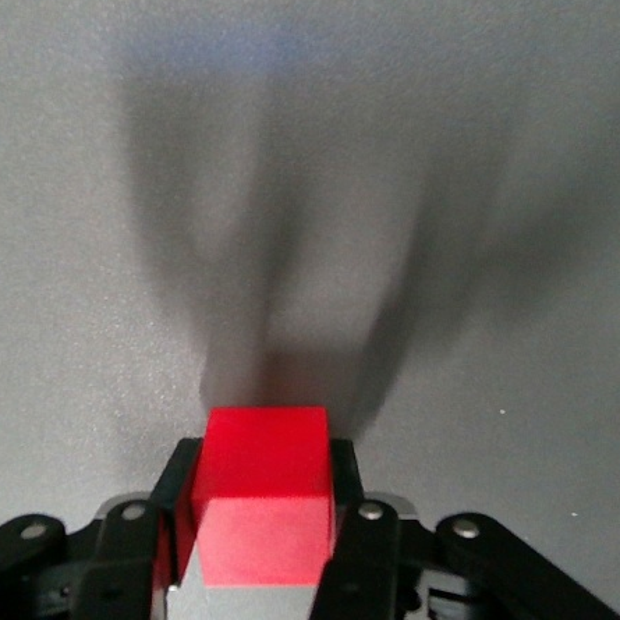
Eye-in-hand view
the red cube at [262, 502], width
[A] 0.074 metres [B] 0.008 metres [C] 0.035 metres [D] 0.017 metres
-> C
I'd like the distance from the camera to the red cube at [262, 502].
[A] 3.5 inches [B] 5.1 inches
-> B
